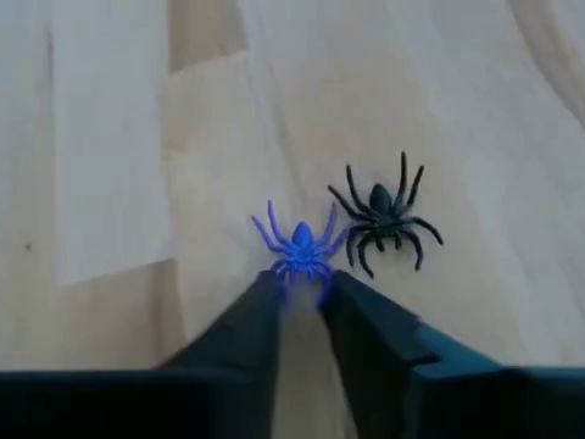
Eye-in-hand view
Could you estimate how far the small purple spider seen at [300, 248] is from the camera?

11.7 centimetres.

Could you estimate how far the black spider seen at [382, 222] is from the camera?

11.5 centimetres.

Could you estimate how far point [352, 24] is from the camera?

13.8 centimetres.

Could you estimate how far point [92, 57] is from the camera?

15.9 centimetres.

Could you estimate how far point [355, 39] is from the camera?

13.7 centimetres.

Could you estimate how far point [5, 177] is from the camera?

15.0 centimetres.

